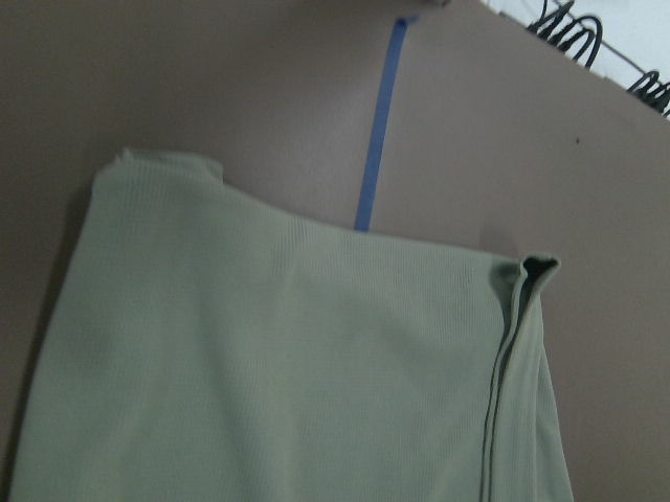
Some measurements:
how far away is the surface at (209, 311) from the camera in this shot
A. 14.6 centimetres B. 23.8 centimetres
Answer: B. 23.8 centimetres
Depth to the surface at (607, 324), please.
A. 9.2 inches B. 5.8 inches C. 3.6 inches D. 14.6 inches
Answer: D. 14.6 inches
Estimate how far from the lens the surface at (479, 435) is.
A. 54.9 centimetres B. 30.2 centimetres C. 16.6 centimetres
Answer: B. 30.2 centimetres
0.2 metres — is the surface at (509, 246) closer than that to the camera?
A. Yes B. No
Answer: B. No
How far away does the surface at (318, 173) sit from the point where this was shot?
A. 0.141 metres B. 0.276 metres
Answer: B. 0.276 metres
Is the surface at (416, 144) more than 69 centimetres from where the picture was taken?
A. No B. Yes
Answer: A. No
